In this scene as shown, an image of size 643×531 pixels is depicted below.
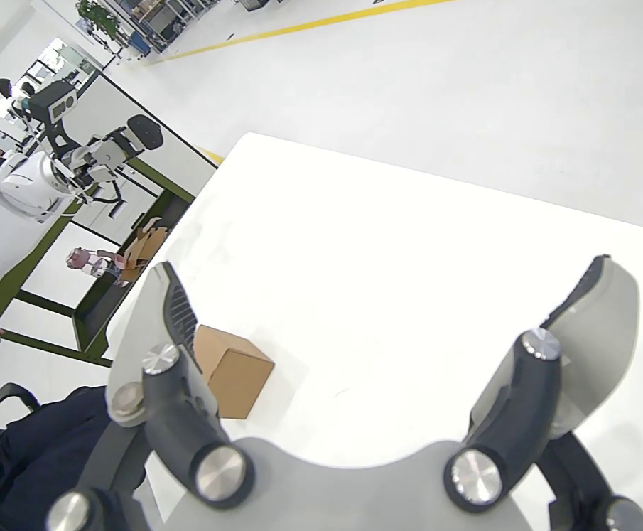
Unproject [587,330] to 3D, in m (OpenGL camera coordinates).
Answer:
(0.063, -0.016, -0.072)

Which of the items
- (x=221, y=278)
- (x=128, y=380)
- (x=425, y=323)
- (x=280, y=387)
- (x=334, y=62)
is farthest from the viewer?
(x=334, y=62)

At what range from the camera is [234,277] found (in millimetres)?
635

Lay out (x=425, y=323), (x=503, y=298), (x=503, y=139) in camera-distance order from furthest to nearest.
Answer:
(x=503, y=139), (x=425, y=323), (x=503, y=298)

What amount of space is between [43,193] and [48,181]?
2.7cm

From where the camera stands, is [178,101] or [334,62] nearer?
[334,62]

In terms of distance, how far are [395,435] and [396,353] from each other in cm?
8.1

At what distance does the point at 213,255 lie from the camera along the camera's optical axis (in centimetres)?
71.3

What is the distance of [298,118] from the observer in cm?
203.6

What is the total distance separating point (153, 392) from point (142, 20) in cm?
603.3

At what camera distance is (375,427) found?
36.0 cm

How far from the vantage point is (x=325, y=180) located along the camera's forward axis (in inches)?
23.28

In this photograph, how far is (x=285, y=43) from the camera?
2711mm

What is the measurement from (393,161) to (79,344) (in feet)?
4.36

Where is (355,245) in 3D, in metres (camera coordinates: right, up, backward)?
(0.048, 0.030, -0.484)

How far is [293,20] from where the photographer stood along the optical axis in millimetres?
2847

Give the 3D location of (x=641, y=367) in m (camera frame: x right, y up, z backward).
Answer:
(0.250, -0.083, -0.231)

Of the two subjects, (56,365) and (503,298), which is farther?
(56,365)

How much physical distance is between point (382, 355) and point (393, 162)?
1.19 m

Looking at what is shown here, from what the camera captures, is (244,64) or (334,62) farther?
(244,64)

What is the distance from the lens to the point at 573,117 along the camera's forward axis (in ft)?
3.21

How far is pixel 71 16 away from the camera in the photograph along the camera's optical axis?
5106 mm

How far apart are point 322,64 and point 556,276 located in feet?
7.64
